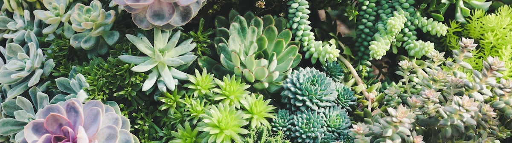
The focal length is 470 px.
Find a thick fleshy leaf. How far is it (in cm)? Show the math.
Position in the image: (133, 59)
Endpoints: (117, 56), (151, 58)
Size in pixels = √((151 - 117)² + (58 - 56)²) = 34 px
Real size ≈ 5.3 cm
Depth = focal length × real size / size in pixels = 470 × 5.3 / 34 = 73.3 cm
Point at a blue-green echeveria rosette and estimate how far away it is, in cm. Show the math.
Position in the image: (256, 49)
Endpoints: (215, 24), (290, 69)
Size in pixels = √((290 - 215)² + (69 - 24)²) = 87 px
Real size ≈ 14.6 cm
Depth = focal length × real size / size in pixels = 470 × 14.6 / 87 = 78.9 cm
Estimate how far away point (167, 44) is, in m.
0.734
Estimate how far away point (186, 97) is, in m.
0.722
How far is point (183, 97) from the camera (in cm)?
74.6
